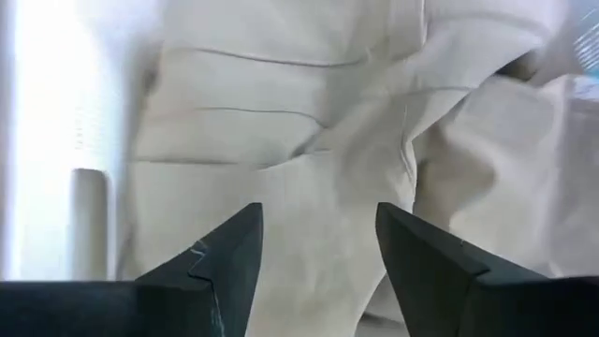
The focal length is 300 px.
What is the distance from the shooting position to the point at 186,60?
0.158 m

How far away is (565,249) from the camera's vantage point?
0.472 feet

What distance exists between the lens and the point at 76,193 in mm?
164

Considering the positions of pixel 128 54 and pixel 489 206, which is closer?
pixel 489 206

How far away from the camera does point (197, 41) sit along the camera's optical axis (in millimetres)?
158

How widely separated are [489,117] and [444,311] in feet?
0.378

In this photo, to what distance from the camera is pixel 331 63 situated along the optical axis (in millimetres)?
157

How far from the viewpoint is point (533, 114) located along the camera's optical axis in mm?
144

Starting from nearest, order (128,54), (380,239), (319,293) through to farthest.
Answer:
(380,239), (319,293), (128,54)

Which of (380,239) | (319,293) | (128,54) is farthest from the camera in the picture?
(128,54)

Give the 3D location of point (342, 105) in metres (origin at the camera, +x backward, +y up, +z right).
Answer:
(-0.152, 0.032, 0.022)

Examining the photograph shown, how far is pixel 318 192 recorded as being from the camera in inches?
5.67

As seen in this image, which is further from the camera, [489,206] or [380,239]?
[489,206]

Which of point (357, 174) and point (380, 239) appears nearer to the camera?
point (380, 239)

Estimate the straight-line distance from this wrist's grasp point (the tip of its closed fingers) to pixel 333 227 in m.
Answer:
0.033

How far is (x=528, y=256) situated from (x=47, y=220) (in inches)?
9.27

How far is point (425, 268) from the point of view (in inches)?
2.93

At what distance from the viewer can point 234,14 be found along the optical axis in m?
0.160

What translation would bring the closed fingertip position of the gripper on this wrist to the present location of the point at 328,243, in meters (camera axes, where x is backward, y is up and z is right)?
(-0.031, -0.016, 0.003)

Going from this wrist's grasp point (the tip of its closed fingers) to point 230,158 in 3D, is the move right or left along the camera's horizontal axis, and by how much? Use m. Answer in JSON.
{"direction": "left", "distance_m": 0.044}

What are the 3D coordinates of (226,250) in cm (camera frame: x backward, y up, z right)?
(-6.8, -1.8, -1.6)

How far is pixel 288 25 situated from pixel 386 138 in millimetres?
78

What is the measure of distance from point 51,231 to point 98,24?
12.0 centimetres

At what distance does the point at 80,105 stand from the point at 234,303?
0.162m

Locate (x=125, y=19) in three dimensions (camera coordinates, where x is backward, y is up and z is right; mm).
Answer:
(-183, 91, -105)

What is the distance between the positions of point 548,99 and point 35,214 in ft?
0.823

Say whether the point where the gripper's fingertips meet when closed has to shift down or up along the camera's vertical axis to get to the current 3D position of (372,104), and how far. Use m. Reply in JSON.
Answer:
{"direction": "up", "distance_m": 0.049}
